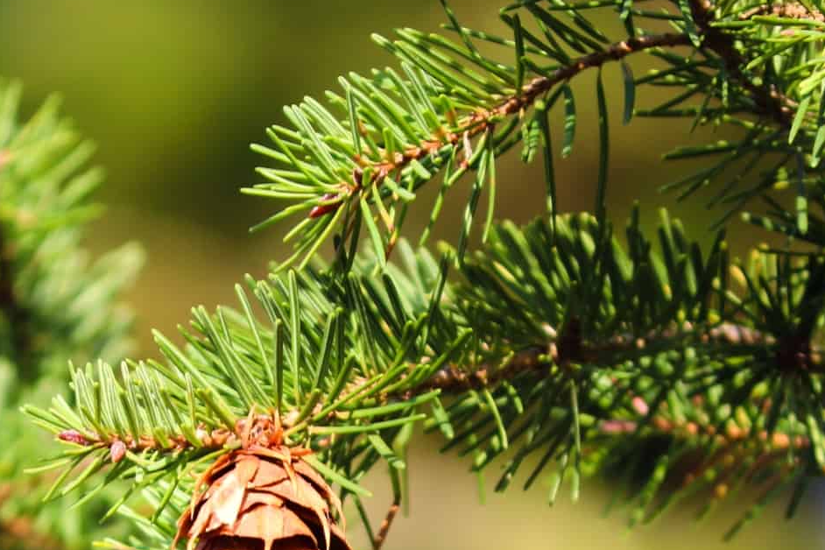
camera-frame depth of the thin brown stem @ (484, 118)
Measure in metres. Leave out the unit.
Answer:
0.34
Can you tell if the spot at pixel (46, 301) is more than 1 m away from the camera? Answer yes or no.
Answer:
no
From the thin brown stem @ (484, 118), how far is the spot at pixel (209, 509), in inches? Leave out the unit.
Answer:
3
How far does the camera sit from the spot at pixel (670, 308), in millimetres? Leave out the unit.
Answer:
375
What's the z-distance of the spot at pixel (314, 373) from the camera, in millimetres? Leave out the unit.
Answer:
332
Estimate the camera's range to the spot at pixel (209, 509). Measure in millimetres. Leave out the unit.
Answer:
318
